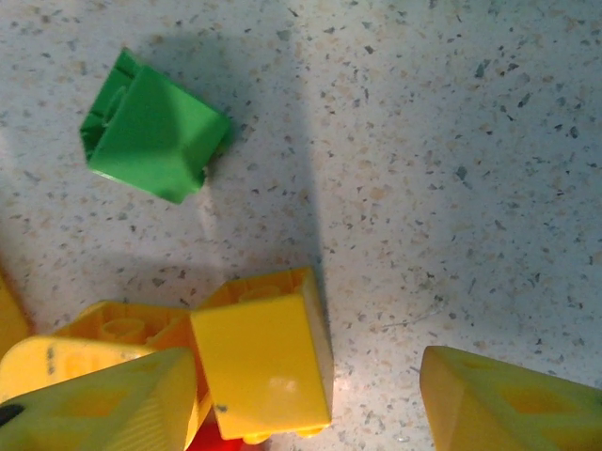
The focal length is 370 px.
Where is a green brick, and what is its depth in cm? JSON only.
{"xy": [155, 127], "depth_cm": 10.0}
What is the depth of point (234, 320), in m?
0.098
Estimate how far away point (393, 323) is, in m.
0.126
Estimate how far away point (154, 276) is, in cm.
13.3
